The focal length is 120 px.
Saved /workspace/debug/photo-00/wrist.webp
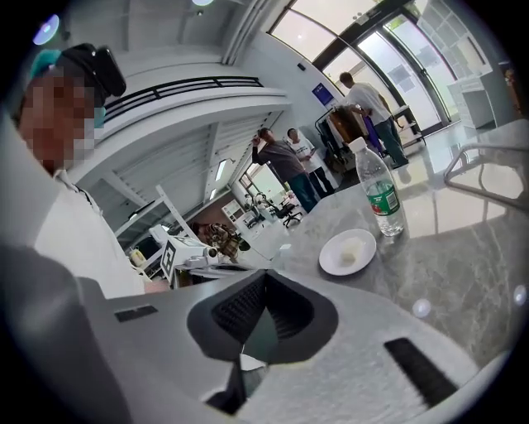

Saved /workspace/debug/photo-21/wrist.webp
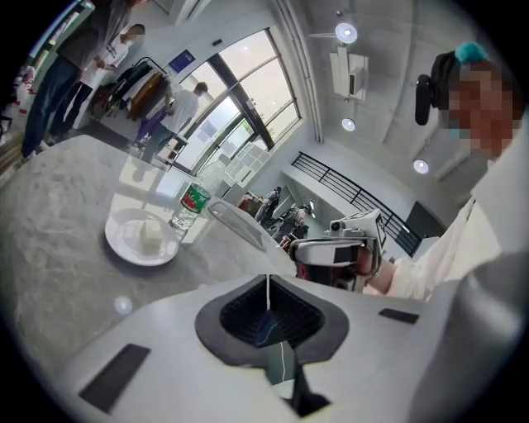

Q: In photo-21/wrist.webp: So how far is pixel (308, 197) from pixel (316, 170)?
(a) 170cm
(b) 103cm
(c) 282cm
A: a
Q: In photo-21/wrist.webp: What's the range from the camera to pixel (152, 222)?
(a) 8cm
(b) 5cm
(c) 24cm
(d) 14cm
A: c
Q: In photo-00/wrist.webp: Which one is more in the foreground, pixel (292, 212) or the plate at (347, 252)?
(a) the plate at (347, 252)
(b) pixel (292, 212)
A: a
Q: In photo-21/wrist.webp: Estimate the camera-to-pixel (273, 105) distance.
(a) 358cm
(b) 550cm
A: a
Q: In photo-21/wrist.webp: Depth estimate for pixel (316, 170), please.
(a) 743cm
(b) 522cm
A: b
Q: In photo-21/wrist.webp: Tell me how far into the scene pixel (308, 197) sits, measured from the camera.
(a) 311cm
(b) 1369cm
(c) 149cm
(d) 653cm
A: d
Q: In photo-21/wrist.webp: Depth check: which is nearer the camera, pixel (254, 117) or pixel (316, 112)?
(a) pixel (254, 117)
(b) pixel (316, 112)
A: a
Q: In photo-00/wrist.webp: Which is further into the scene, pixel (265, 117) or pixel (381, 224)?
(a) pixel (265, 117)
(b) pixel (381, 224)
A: a
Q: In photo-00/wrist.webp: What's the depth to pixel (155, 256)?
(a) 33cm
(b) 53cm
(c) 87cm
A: c
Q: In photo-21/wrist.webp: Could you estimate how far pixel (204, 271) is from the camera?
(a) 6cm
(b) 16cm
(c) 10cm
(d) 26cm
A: d
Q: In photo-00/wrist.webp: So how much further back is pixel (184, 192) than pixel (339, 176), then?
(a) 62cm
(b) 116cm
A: b
